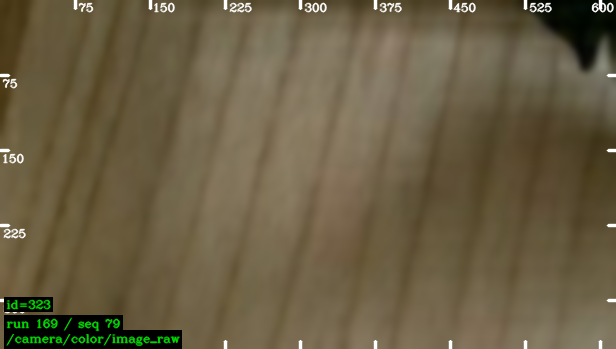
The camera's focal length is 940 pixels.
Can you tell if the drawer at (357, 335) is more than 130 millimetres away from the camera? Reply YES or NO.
YES
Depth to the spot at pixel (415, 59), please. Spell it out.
Three hundred forty-four millimetres
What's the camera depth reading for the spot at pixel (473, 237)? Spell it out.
Three hundred thirty millimetres
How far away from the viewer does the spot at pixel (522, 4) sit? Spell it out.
Three hundred thirty-nine millimetres
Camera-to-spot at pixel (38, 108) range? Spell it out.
Three hundred sixty-five millimetres
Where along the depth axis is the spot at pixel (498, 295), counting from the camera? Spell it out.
Three hundred twenty-five millimetres
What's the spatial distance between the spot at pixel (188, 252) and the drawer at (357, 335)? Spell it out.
Sixty-eight millimetres
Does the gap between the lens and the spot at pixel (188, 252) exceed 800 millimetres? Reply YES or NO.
NO
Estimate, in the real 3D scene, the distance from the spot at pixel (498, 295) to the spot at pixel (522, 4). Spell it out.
One hundred five millimetres
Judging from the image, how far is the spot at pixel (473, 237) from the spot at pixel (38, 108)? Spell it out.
One hundred sixty-six millimetres
